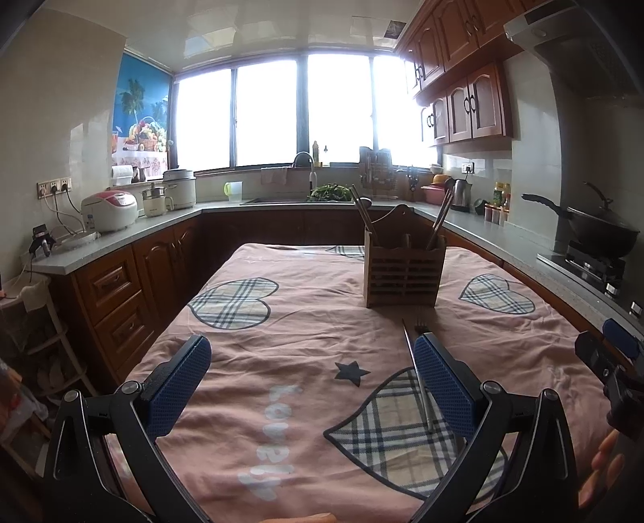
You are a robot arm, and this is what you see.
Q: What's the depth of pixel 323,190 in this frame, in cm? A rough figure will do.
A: Roughly 175cm
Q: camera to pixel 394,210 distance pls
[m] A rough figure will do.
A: Roughly 0.45m
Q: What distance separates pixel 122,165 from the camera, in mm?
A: Roughly 1309mm
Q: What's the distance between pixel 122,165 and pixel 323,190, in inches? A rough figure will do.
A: Roughly 60in
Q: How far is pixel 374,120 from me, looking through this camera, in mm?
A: Roughly 1941mm
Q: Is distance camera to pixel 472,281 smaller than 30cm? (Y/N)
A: N
